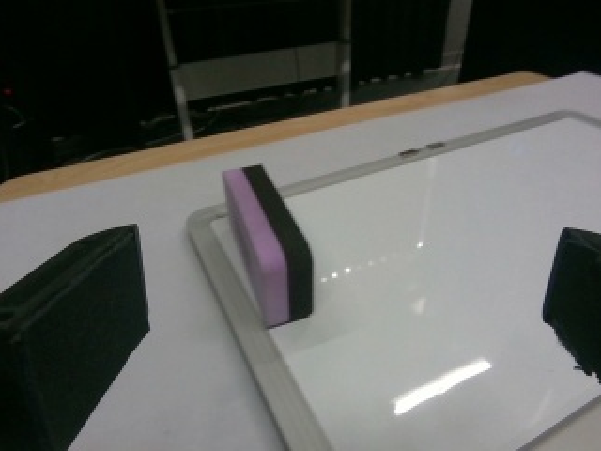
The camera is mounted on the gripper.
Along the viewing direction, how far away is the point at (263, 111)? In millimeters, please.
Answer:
About 2062 millimeters
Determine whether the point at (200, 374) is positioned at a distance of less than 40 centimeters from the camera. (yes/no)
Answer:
Yes
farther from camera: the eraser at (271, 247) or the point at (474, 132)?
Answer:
The point at (474, 132)
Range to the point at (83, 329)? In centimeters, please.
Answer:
About 6.8 centimeters
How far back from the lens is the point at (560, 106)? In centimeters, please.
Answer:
About 50.3 centimeters
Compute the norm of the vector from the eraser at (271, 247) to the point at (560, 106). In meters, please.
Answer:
About 0.478 meters
